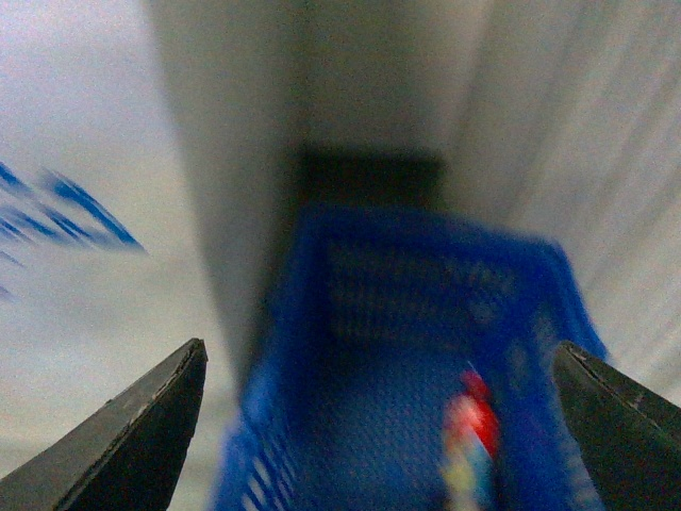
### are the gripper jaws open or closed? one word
open

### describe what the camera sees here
Two dark gripper tips in front of a blurry blue crate with a small red, white and blue object in it, with whitish surfaces on either side.

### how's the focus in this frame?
background very blurry, gripper tips sharp

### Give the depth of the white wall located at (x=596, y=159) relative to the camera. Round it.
about 46 cm

